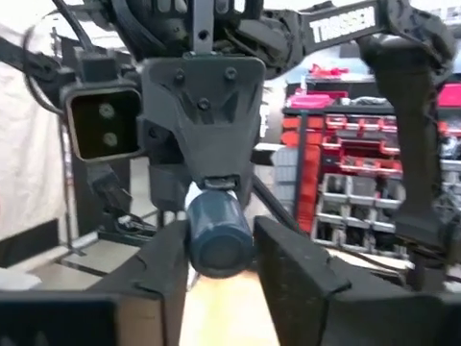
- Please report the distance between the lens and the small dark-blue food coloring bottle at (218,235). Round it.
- roughly 4 inches
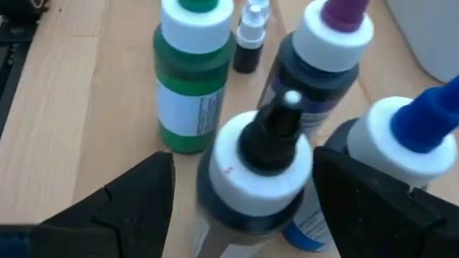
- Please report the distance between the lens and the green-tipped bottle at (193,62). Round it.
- roughly 5 inches
